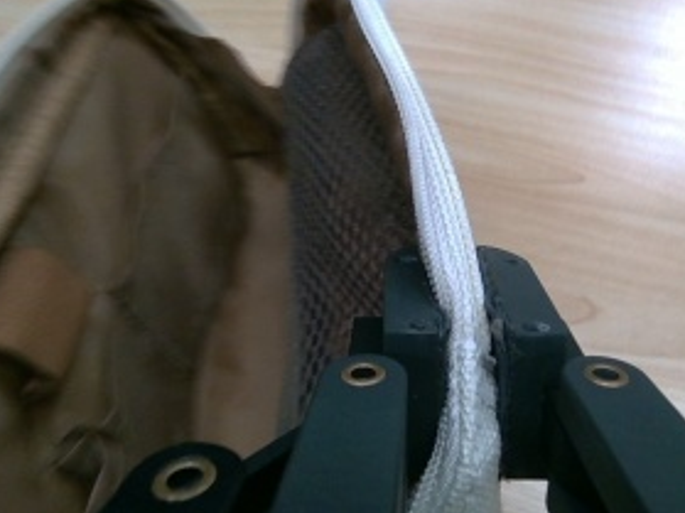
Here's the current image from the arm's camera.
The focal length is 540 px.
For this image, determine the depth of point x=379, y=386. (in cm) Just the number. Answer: 6.8
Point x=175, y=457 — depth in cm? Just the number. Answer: 6.2
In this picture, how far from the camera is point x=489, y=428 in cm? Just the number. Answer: 7.7
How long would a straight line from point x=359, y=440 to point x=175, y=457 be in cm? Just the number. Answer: 2.1
